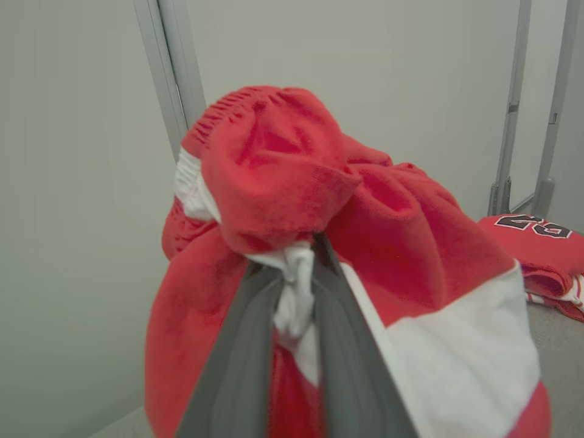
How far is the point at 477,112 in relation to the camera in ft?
2.87

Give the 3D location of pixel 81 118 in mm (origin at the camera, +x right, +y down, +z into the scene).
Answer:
(-283, -136, 397)

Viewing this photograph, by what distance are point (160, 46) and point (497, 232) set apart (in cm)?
57.0

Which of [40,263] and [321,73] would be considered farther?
[321,73]

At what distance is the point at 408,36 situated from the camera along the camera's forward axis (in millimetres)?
646

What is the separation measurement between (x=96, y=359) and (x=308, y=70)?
0.64 metres

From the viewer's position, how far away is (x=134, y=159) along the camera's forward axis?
1.464 feet

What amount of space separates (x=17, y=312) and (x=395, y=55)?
83.8 cm

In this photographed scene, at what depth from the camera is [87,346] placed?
0.49 m

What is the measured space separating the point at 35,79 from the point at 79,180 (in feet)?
0.44

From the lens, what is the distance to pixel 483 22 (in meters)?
0.76

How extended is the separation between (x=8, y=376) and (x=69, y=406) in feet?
0.39

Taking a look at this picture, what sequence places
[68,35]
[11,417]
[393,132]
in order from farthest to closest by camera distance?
1. [393,132]
2. [11,417]
3. [68,35]

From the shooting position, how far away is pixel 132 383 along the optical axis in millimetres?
557

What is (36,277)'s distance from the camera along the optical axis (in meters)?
0.42

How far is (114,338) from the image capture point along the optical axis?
1.683 feet

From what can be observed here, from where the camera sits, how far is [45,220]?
1.347 feet

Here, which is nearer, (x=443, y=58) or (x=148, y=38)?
(x=148, y=38)

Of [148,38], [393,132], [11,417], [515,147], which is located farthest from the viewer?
[515,147]

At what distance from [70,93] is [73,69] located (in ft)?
0.10

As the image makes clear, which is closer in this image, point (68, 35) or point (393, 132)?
point (68, 35)

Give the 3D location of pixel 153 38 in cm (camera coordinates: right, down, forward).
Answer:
(-19.6, -25.6, 41.2)

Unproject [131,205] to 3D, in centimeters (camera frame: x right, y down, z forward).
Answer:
(-24.9, -2.0, 46.4)
